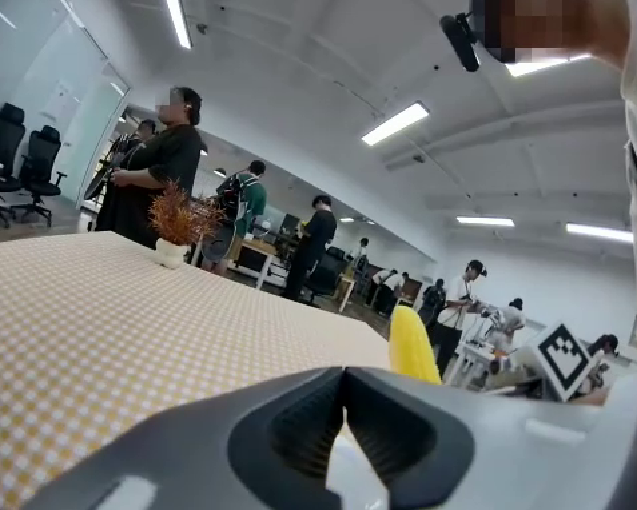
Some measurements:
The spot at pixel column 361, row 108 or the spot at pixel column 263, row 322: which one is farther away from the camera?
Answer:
The spot at pixel column 361, row 108.
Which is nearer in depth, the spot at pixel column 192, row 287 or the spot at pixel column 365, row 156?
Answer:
The spot at pixel column 192, row 287.
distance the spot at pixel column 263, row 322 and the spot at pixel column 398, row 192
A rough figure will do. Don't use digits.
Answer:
Four hundred fifty-nine centimetres.
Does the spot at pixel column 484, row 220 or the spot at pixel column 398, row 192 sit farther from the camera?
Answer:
The spot at pixel column 398, row 192.
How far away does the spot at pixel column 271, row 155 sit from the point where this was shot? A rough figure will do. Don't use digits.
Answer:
Three hundred forty-two centimetres.
